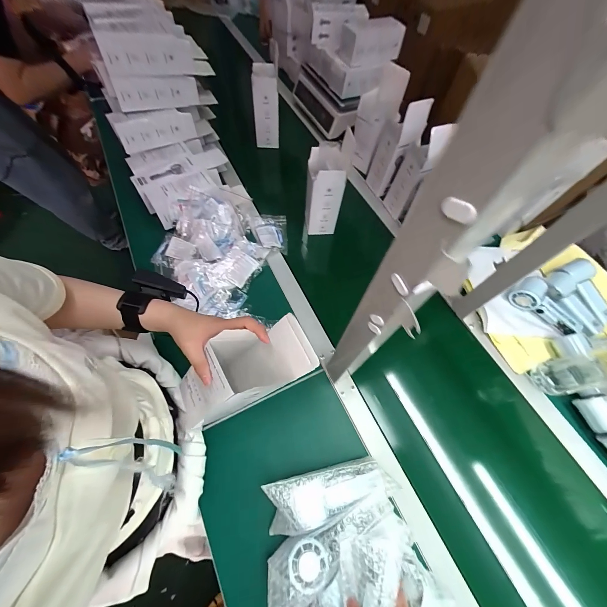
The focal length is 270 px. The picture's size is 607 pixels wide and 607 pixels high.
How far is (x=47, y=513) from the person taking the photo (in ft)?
0.562

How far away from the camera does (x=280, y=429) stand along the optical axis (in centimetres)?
54.4

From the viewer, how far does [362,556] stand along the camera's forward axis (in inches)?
13.98

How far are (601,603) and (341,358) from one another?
0.965m

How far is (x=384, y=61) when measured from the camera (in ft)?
2.476

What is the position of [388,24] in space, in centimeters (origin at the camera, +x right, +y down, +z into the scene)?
(22.1, -72.2, 69.0)

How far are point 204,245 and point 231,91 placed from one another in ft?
1.689

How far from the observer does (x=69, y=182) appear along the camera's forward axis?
123.9 centimetres

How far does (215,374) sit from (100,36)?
2.544 ft

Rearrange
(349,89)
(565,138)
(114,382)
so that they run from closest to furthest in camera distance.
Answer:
(565,138) < (114,382) < (349,89)

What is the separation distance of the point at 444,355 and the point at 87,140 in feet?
7.482

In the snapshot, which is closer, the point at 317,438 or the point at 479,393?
the point at 317,438

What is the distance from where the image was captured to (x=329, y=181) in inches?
22.77

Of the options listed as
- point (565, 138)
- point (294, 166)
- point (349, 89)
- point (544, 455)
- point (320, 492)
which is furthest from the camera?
point (294, 166)

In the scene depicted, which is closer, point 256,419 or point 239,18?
point 256,419

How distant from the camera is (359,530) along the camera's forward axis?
0.371 meters

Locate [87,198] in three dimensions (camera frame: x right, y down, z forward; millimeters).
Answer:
(-1097, -531, 1349)

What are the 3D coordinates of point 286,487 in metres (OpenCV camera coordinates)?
(-0.026, 0.282, 0.408)

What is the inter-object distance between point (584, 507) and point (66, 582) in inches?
35.56

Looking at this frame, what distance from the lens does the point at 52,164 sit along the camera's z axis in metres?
1.108

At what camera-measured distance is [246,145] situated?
3.362ft

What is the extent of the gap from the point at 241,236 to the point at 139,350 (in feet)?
1.157

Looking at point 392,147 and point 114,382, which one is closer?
point 114,382
